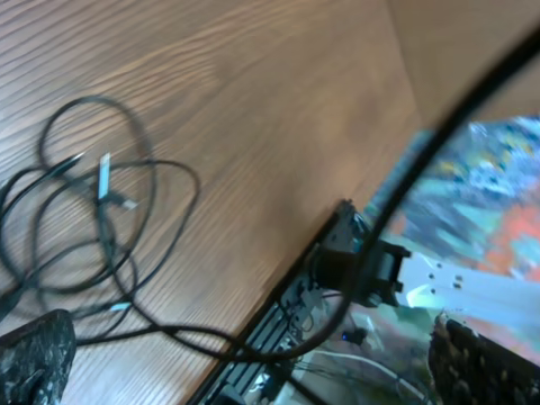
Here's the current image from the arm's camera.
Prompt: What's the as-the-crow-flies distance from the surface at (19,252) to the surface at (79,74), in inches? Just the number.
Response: 7.2

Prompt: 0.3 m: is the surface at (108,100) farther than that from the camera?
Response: Yes.

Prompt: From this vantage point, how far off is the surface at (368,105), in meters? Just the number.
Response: 0.760

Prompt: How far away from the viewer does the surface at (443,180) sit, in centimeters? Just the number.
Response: 104.5

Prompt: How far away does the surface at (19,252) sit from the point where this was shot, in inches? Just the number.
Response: 12.8

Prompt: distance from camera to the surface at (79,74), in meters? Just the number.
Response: 0.363

